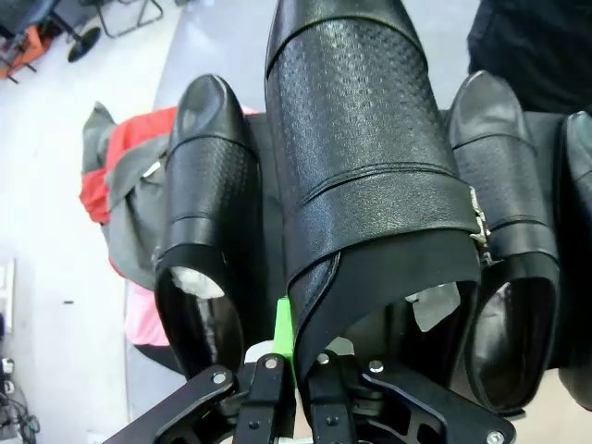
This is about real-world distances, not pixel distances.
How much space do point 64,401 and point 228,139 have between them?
200.7cm

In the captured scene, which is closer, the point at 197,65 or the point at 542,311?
the point at 542,311

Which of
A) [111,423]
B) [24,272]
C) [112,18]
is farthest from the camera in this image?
[112,18]

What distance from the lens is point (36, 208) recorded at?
5.558ft

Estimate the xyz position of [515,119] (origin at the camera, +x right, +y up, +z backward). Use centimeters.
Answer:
(17.4, 8.6, -21.9)

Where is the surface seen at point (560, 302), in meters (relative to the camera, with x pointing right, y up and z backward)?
(0.247, -0.070, -0.242)

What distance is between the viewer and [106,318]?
1.436 m

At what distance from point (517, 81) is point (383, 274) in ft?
1.735

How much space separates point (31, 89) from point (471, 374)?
10.700ft

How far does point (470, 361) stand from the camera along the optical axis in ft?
0.631

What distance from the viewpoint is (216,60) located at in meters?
1.610

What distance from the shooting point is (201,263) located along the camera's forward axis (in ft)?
0.681

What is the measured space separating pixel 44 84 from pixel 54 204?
1201 mm

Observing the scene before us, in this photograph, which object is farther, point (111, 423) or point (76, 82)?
point (76, 82)

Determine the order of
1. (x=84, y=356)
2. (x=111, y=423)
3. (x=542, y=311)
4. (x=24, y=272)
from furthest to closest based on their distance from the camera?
1. (x=24, y=272)
2. (x=84, y=356)
3. (x=111, y=423)
4. (x=542, y=311)

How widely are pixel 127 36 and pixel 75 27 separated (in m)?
0.590

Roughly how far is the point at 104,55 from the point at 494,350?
259.2 centimetres

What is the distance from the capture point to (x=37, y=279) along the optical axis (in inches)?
62.53

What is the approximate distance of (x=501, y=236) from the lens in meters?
0.187

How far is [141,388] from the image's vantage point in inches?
50.37

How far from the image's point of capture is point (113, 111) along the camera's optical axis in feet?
5.574

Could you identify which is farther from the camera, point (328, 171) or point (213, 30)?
point (213, 30)

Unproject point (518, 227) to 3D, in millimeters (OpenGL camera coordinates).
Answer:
(140, 0, -182)
